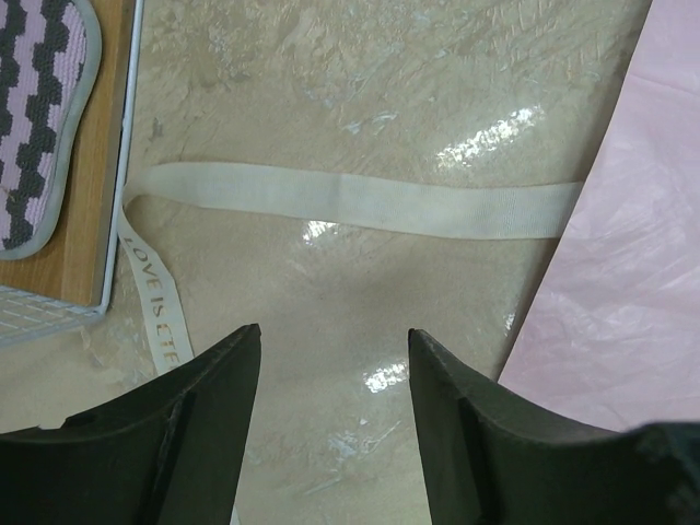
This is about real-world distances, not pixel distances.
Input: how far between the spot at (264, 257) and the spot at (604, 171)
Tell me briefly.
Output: My estimate is 0.172 m.
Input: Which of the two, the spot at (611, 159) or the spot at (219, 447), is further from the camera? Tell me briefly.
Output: I'd go with the spot at (611, 159).
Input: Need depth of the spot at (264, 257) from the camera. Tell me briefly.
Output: Estimated at 0.231 m.
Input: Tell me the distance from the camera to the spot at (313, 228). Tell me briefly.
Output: It's roughly 0.224 m from the lens.
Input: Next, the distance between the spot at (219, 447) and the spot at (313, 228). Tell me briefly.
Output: ~0.139 m
